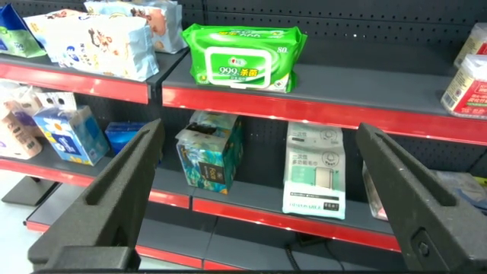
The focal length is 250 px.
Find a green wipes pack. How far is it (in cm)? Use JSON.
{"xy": [243, 57], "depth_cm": 41.7}
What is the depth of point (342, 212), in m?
0.68
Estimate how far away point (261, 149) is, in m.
0.88
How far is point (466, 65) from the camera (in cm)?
39.1
